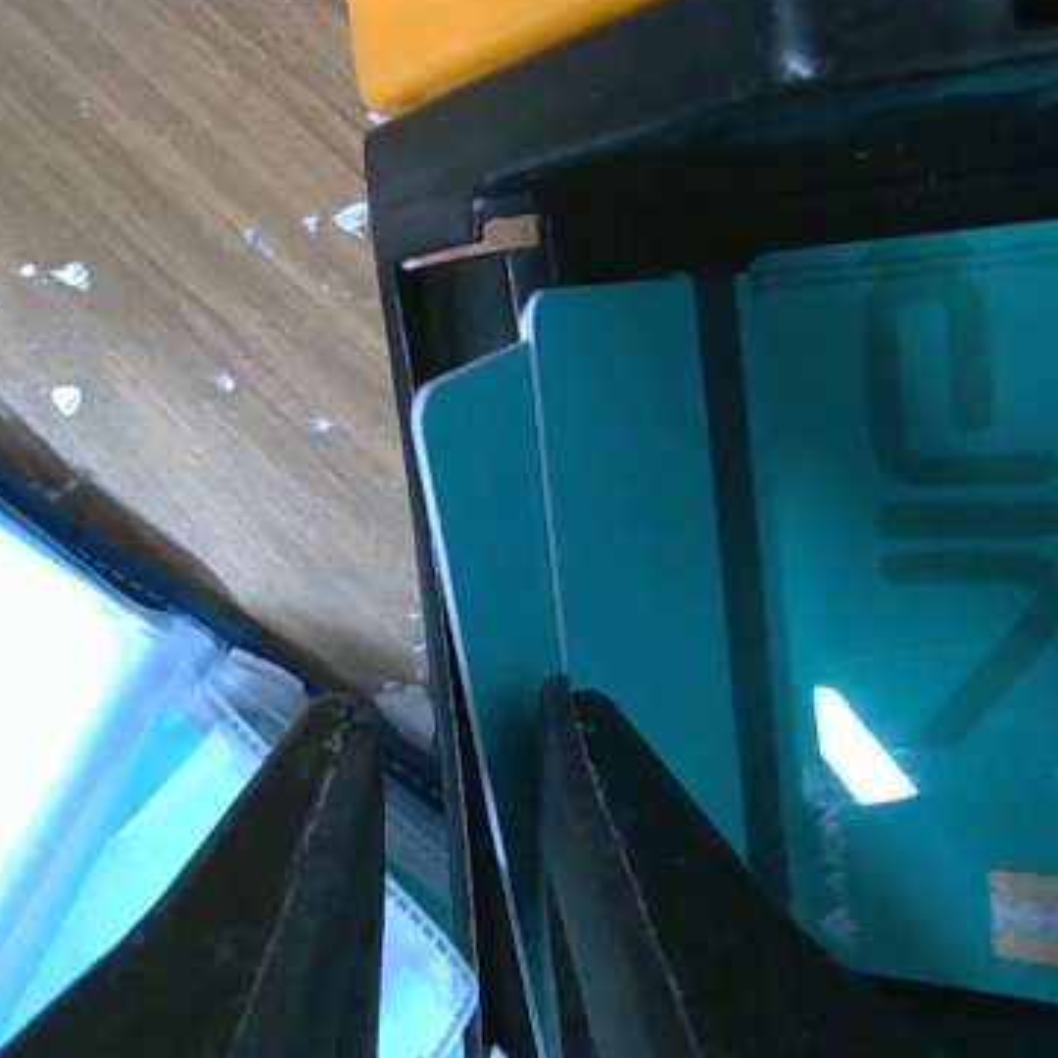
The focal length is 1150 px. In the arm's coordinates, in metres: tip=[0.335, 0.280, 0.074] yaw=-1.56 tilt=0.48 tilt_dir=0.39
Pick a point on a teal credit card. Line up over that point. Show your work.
Teal credit card: pixel (1027, 436)
Where the gripper would land: (460, 755)
Offset right in the picture ≈ 0.056 m
Offset up in the picture ≈ 0.023 m
Picture right, in the arm's axes = (cos(yaw), sin(yaw)) = (cos(-1.56), sin(-1.56)) = (0.011, -1.000)
Picture up, in the arm's axes = (-sin(yaw), cos(yaw)) = (1.000, 0.011)
Move = offset right * picture right + offset up * picture up = 0.056 * (0.011, -1.000) + 0.023 * (1.000, 0.011) = (0.024, -0.056) m
Target = tip + move = (0.335, 0.280) + (0.024, -0.056) = (0.359, 0.224) m
Distance to move = sqrt(0.024^2 + (-0.056)^2) = 0.061 m
Lined up already (within 0.02 m)? 0.061 >= 0.02, so no
